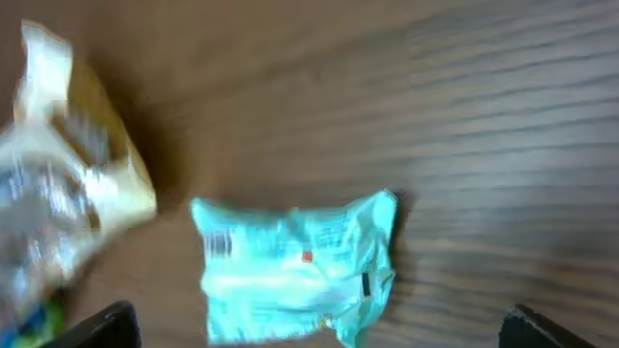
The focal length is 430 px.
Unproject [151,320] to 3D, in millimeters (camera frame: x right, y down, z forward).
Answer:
(-111, 103, 306)

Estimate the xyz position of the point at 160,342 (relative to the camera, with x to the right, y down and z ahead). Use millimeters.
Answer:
(-103, 116, 302)

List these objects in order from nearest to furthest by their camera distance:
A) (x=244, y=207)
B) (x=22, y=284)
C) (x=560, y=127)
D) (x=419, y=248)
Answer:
(x=560, y=127) < (x=419, y=248) < (x=244, y=207) < (x=22, y=284)

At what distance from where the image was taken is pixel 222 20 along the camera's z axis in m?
0.287

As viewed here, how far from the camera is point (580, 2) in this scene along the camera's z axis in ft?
0.631

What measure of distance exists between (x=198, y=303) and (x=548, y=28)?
257mm

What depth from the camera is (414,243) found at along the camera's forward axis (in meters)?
0.223

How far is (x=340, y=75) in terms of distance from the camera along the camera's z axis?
0.807ft

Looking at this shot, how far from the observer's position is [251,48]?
0.275 meters

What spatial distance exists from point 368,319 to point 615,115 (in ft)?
0.468

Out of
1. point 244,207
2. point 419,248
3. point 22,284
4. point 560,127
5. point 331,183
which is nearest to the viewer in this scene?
point 560,127

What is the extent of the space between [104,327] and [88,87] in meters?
0.250

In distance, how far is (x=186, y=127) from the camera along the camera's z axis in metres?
0.298

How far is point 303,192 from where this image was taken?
0.834 feet

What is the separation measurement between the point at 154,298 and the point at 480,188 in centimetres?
23.0

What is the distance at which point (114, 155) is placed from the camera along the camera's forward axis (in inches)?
11.13

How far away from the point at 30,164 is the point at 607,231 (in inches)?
13.10

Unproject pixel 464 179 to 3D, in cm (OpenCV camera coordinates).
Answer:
(7.7, 0.3, 21.3)

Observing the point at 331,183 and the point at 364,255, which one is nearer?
the point at 364,255

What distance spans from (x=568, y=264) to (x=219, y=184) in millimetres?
200

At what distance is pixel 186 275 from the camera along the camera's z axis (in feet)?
0.963

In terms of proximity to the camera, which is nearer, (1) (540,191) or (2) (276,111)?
(1) (540,191)

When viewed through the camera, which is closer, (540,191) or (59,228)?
(540,191)
